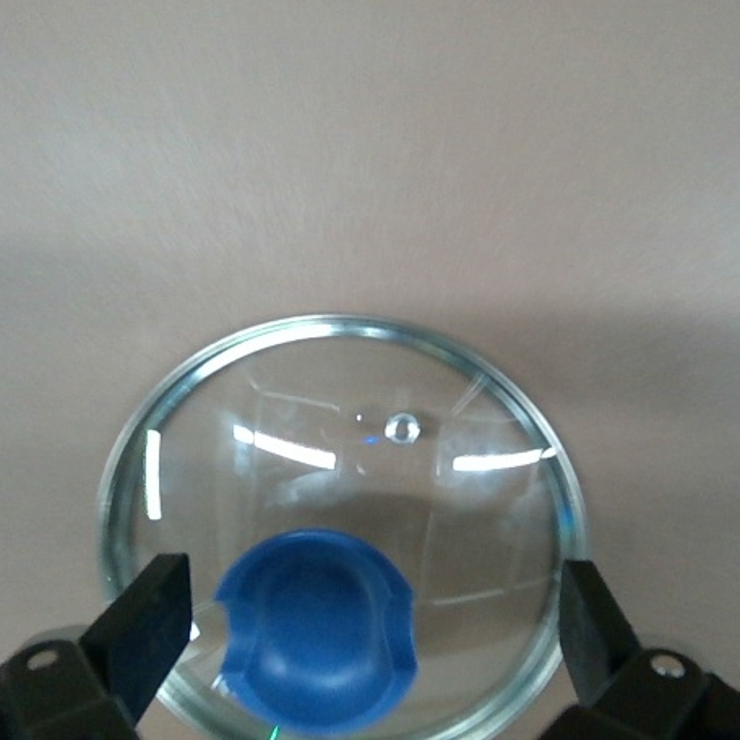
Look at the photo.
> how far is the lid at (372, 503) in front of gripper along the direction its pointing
approx. 6.3cm
